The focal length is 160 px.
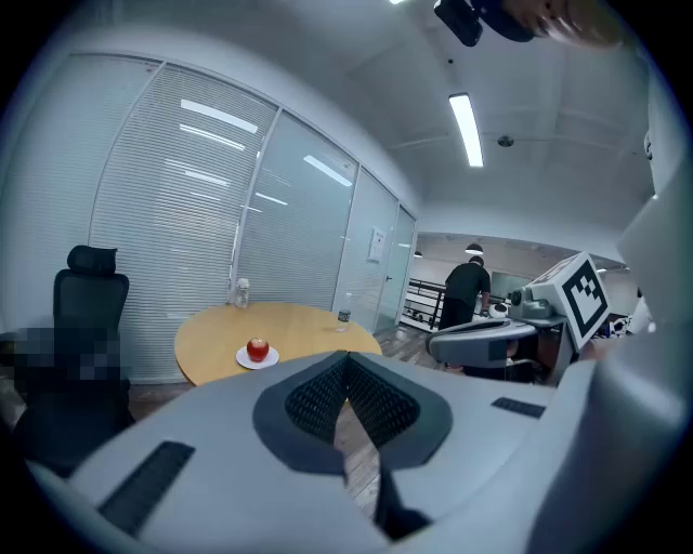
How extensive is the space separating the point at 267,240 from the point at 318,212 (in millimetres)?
571

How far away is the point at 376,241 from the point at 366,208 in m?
0.510

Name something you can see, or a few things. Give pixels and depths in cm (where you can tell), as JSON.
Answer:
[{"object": "person", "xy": [467, 290]}, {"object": "apple", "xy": [257, 347], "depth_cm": 47.3}]

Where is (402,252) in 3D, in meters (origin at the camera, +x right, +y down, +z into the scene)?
(1.073, -0.445, 3.064)

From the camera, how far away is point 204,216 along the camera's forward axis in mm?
831

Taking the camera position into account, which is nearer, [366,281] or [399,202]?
[366,281]

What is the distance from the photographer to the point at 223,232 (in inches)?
37.31

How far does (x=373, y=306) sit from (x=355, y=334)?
5.635 feet

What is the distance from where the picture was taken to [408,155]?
2.669 meters

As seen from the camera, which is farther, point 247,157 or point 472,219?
point 472,219

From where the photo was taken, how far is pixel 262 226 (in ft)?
3.748

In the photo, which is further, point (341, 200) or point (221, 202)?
point (341, 200)

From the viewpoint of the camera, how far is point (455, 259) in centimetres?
450.2

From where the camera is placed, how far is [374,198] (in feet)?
6.908

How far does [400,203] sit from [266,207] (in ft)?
7.567

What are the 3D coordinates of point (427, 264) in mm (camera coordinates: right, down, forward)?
(2585, -352, 4949)

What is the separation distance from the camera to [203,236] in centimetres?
85.2

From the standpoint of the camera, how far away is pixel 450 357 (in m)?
0.127
